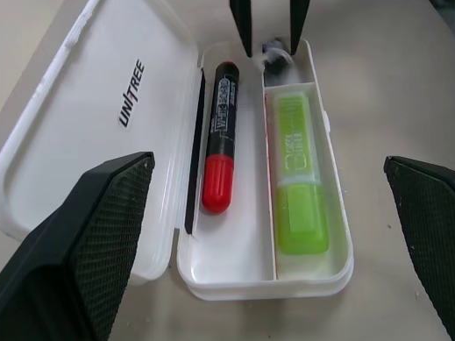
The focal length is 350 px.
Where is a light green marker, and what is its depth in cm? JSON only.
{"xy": [302, 227], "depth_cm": 17.0}
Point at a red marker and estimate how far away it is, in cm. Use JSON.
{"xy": [220, 156], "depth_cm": 20.0}
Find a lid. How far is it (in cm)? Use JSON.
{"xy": [117, 93], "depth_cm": 17.5}
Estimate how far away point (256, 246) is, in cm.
17.9
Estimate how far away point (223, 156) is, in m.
0.200
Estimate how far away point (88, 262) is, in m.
0.063
